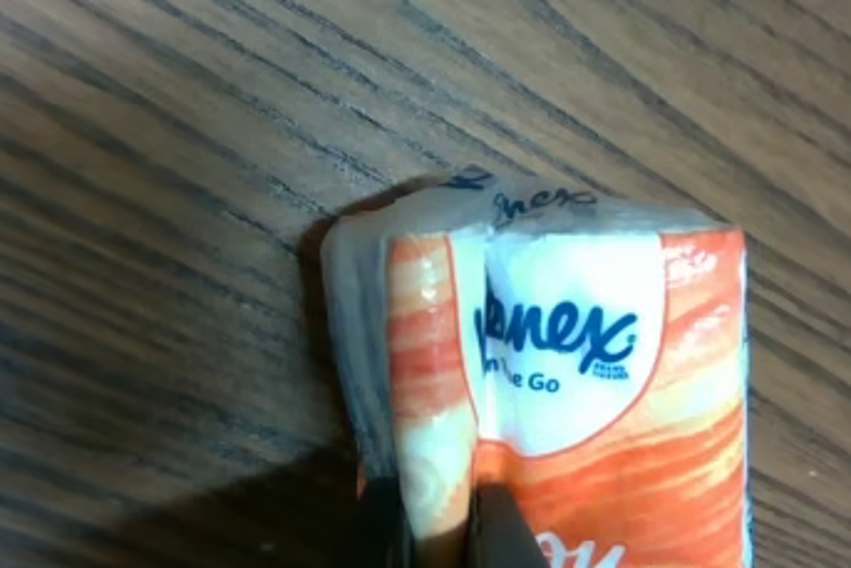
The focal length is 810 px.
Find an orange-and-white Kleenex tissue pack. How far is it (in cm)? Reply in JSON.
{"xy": [537, 298], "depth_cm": 8.8}
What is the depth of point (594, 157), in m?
0.117
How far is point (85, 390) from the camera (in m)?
0.095
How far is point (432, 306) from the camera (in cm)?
8.4
